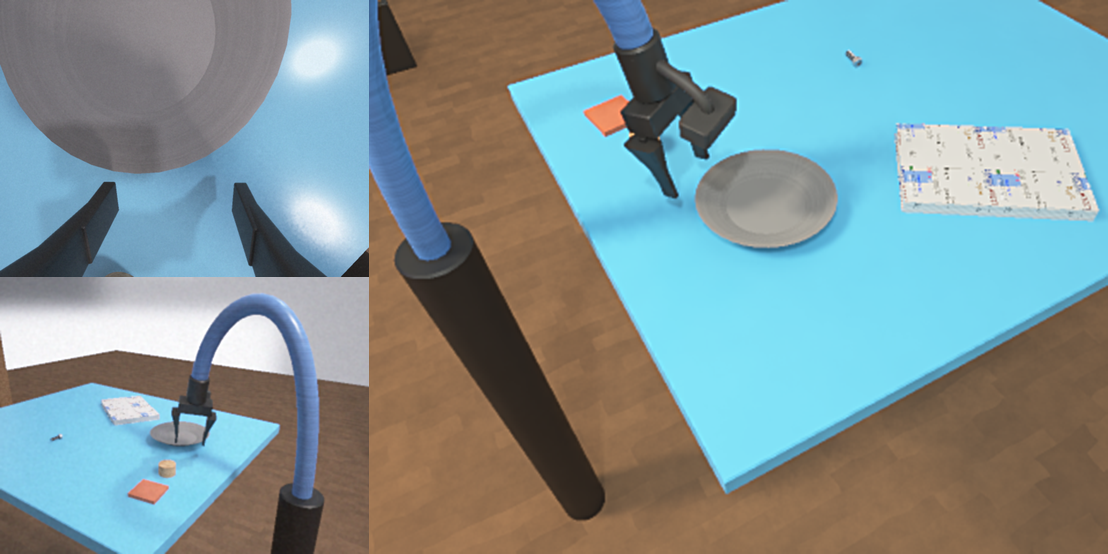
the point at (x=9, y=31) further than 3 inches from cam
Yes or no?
yes
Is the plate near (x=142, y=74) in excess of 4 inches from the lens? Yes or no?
yes
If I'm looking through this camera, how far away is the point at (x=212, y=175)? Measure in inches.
The point at (x=212, y=175) sits about 5.6 inches away.
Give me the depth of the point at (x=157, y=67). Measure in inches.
The point at (x=157, y=67) sits about 5.2 inches away.
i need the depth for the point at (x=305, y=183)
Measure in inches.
It's 5.4 inches away.
